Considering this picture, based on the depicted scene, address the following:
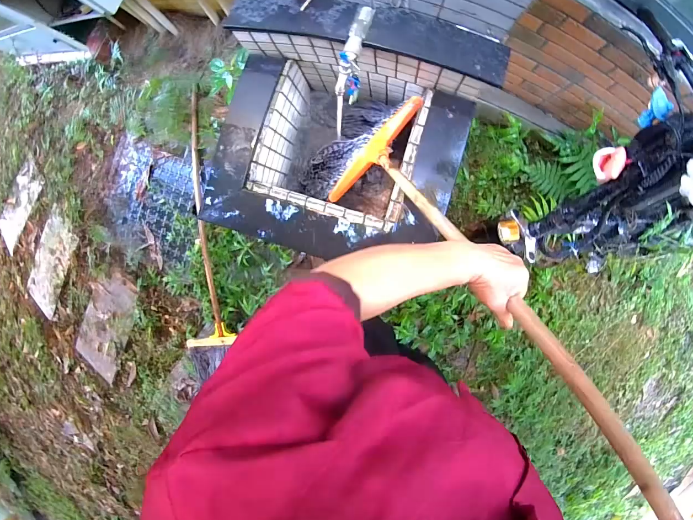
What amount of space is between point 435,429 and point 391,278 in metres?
0.181

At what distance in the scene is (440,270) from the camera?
38.3cm

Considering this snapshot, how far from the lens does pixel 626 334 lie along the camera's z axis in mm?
1190

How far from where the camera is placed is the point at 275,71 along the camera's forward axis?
77.9cm

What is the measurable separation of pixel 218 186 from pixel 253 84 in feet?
0.951

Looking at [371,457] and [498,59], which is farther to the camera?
[498,59]

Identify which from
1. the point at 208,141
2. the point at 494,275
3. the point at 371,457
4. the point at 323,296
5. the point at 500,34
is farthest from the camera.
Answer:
the point at 208,141

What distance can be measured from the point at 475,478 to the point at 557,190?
3.799 ft

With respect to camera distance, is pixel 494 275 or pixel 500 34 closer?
pixel 494 275

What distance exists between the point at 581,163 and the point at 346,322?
113.6 centimetres

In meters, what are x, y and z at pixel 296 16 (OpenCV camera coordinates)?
(-0.117, -0.539, 0.605)

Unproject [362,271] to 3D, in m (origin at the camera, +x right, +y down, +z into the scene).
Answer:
(0.017, 0.013, 0.364)

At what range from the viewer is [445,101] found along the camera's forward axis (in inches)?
29.99

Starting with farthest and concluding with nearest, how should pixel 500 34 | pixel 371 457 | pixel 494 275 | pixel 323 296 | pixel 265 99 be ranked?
pixel 265 99 > pixel 500 34 > pixel 494 275 > pixel 323 296 > pixel 371 457

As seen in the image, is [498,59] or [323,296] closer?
[323,296]

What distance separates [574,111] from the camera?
84.2 centimetres

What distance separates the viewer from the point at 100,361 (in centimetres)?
142.7

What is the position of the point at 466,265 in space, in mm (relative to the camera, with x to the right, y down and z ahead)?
(145, 6, 394)

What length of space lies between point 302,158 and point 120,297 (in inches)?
42.92

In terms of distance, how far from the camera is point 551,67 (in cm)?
69.3

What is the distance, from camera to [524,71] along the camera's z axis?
2.550ft

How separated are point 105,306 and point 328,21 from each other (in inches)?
62.20

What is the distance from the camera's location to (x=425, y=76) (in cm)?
70.3
